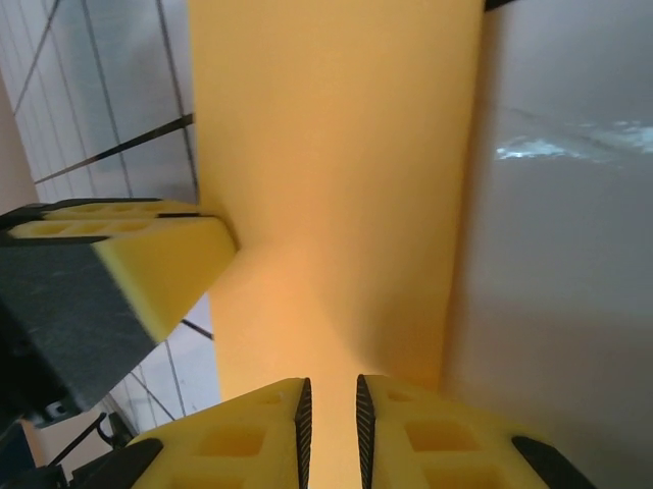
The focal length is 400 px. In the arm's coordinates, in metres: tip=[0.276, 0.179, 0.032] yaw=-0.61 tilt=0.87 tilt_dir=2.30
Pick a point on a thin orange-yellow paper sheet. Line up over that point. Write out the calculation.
Thin orange-yellow paper sheet: at (334, 102)
Going straight down, the gripper lands at: (386, 368)
Error right in the picture ≈ -0.015 m
Error up in the picture ≈ 0.067 m
Picture right, in the arm's axes = (cos(yaw), sin(yaw)) = (cos(-0.61), sin(-0.61)) = (0.820, -0.573)
Picture up, in the arm's axes = (-sin(yaw), cos(yaw)) = (0.573, 0.820)
Move = error right × picture right + error up × picture up = -0.015 × (0.820, -0.573) + 0.067 × (0.573, 0.820) = (0.026, 0.064) m
Goal = tip + move = (0.276, 0.179) + (0.026, 0.064) = (0.302, 0.243) m
Length of the move = √(0.026² + 0.064²) = 0.069 m
Already lined up (within 0.02 m)? 0.069 ≥ 0.02, so no
